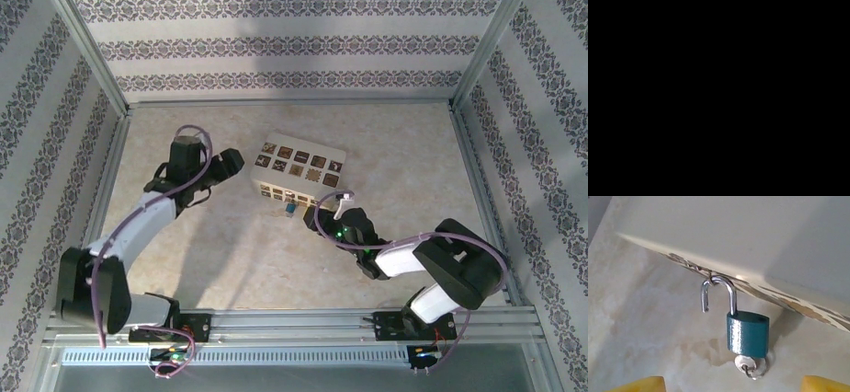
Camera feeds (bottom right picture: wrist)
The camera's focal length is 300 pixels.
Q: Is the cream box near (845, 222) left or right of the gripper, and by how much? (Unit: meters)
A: Right: 0.028m.
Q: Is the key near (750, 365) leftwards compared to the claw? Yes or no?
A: No.
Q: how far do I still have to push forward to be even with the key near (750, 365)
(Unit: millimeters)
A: ~75mm.
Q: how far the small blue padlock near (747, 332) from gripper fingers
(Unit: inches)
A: ~3.0in.
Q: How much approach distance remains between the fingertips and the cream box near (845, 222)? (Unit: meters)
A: ~0.006m.
